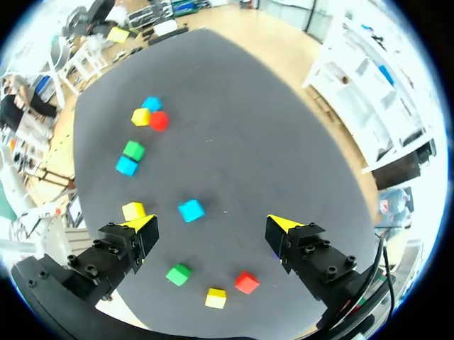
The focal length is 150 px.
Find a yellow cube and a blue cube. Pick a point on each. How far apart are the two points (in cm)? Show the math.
Yellow cube: pixel (133, 210), depth ≈ 24.3 cm
Blue cube: pixel (191, 210), depth ≈ 24.3 cm
Difference in the image plane ≈ 11.6 cm
Depth difference = 24.3 − 24.3 = 0.0 cm
Total distance = √(difference in the image plane² + depth difference²) = √(11.6² + 0.0²) = 11.6 cm
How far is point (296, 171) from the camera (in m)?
0.286
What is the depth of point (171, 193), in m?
0.282
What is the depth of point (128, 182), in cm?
29.0
